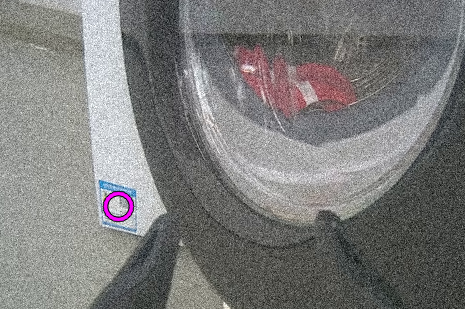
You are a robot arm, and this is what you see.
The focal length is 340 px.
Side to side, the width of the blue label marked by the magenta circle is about 7 centimetres.
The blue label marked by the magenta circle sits 61 centimetres from the camera.
